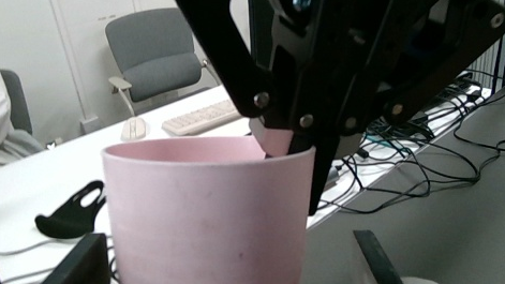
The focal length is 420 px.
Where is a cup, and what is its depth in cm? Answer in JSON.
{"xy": [206, 252], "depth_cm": 11.5}
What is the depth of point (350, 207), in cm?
73.9
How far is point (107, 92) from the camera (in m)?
2.265
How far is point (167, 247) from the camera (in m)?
0.115
